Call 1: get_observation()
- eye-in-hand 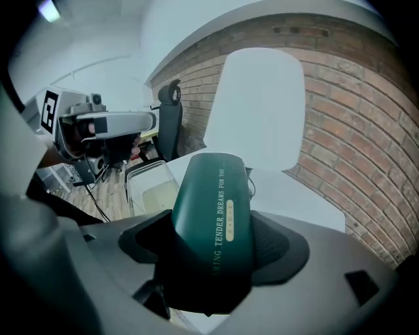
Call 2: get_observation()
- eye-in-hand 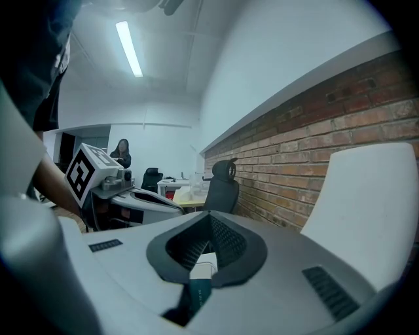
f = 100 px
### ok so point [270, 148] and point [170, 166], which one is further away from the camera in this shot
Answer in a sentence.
Comparing point [170, 166] and point [270, 148], the more distant object is point [170, 166].

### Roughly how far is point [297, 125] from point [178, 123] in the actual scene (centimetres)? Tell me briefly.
The 3D distance between point [297, 125] and point [178, 123] comes to 253.5 cm.

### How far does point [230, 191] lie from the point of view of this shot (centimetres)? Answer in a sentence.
Judging by eye, point [230, 191] is 55.3 cm from the camera.

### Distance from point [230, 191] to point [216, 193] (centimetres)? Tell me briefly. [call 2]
The Euclidean distance from point [216, 193] to point [230, 191] measures 21.1 cm.

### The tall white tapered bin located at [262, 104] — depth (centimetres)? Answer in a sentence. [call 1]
From where the picture was taken, the tall white tapered bin located at [262, 104] is about 11.1 cm away.

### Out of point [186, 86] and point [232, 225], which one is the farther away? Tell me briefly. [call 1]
For point [186, 86] versus point [232, 225], the deeper object is point [186, 86].

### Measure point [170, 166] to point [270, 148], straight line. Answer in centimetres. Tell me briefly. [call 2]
Point [170, 166] and point [270, 148] are 226.1 cm apart.

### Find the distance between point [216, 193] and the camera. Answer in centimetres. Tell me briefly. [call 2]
The camera's distance to point [216, 193] comes out to 74.1 cm.

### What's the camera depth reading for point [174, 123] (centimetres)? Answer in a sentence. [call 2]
The estimated depth of point [174, 123] from the camera is 236.9 cm.

